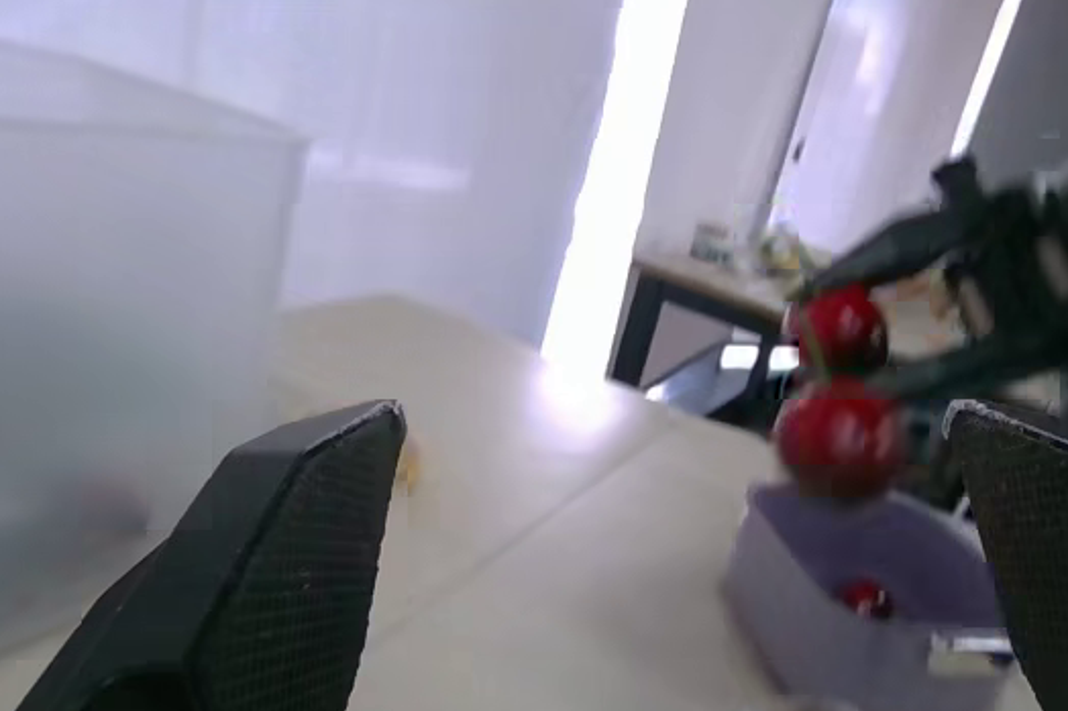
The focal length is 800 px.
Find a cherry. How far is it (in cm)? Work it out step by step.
Location: (850, 422)
Edges: (785, 464), (899, 421)
Span in the image = √((899 - 785)² + (464 - 421)²) = 122 px
Real span ≈ 3.2 cm
Depth = focal length · real span / span in the image = 800 · 3.2 / 122 = 21.0 cm
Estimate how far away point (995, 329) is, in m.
0.243
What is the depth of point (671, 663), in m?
0.437
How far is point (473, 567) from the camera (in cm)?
47.6
